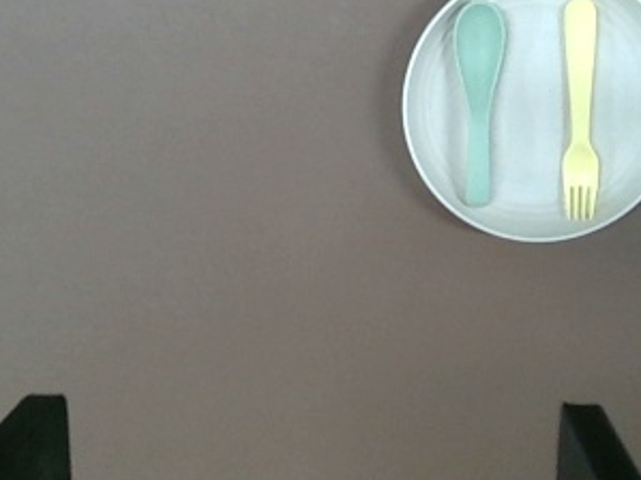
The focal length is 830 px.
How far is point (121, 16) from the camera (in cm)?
61.0
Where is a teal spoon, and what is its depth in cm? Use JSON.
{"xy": [481, 31], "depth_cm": 59.1}
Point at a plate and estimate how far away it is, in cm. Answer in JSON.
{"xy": [639, 78], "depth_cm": 60.1}
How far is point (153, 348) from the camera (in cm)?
65.4
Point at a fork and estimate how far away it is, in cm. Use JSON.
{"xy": [582, 13], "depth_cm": 59.1}
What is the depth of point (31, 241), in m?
0.642
